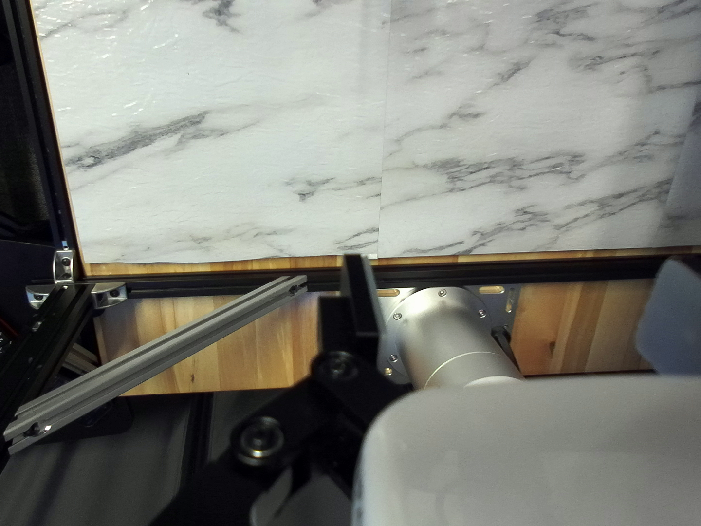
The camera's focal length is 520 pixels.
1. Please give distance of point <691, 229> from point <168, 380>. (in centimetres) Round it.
About 61 centimetres.
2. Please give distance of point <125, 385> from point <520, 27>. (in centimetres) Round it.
About 46 centimetres.
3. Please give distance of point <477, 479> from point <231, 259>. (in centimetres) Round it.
About 48 centimetres.
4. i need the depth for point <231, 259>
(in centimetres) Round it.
About 53 centimetres.
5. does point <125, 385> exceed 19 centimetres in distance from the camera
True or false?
True.
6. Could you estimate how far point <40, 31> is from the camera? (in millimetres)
About 414 millimetres.
